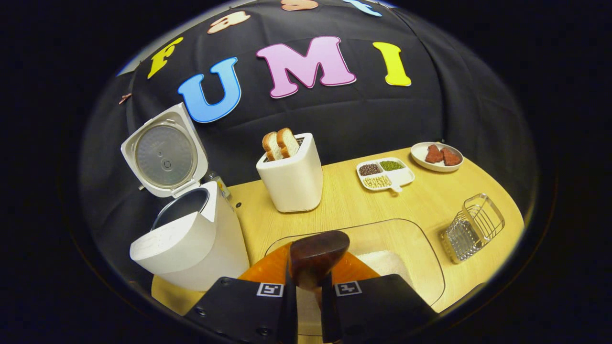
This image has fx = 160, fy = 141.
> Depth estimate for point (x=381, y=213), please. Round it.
Roughly 31 cm
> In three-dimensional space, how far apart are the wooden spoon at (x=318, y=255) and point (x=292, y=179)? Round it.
Roughly 27 cm
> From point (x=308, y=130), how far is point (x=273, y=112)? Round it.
Roughly 17 cm
